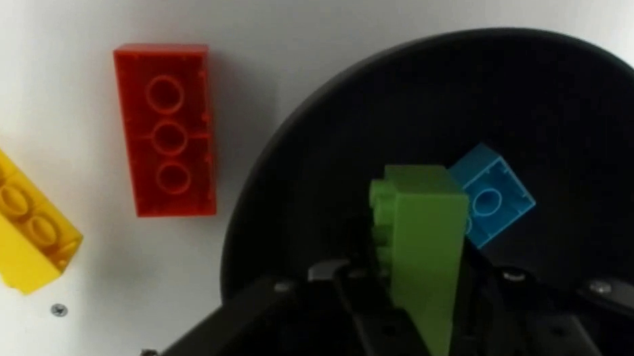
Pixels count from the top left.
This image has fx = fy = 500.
The distance from the camera to the green block at pixel [418, 200] is 14.5cm.
The span of the red block at pixel [162, 84] along its longest direction is 6.6cm.
The z-distance from the camera to the blue block at pixel [500, 199] is 21.2cm.
